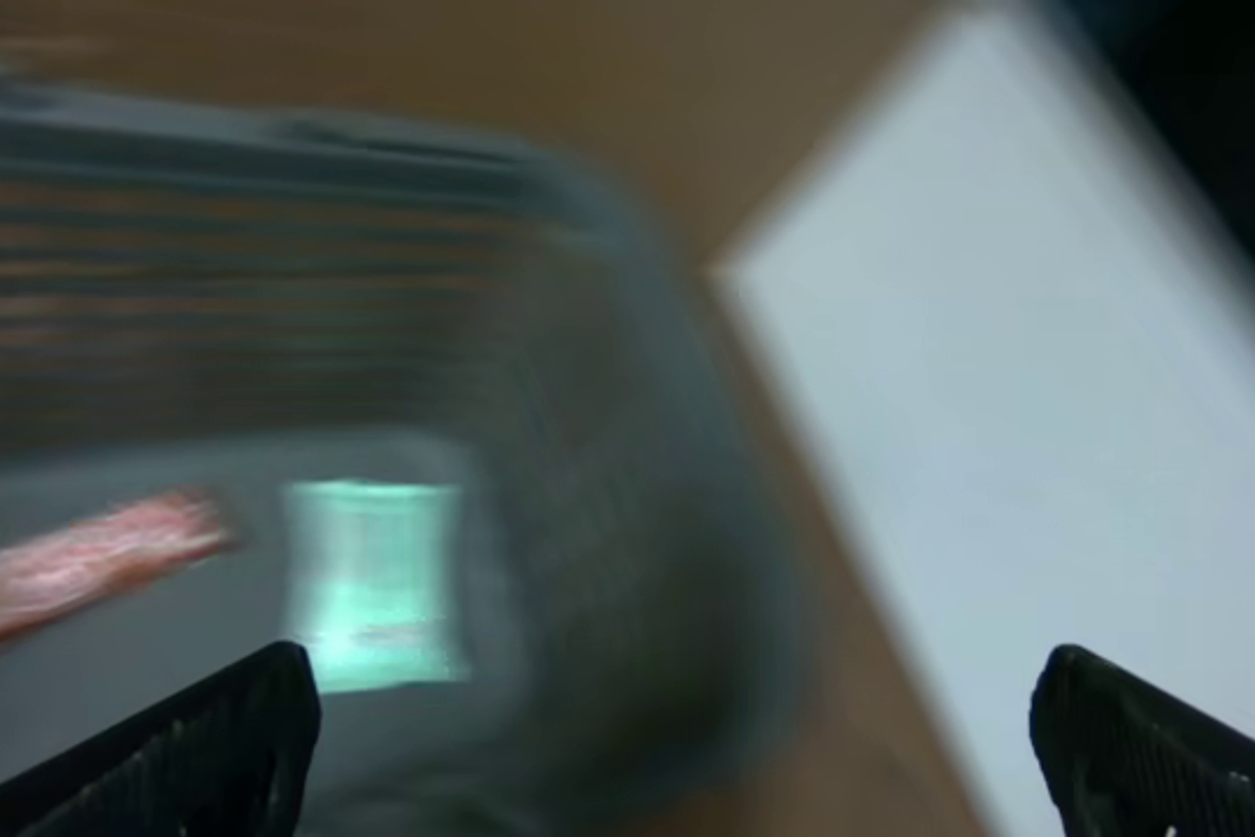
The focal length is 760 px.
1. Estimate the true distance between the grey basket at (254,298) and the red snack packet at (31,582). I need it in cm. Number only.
18.7
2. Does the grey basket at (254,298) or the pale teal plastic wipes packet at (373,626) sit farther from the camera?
pale teal plastic wipes packet
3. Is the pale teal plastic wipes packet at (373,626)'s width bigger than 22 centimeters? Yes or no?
No.
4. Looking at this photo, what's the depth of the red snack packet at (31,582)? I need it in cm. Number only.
38.2
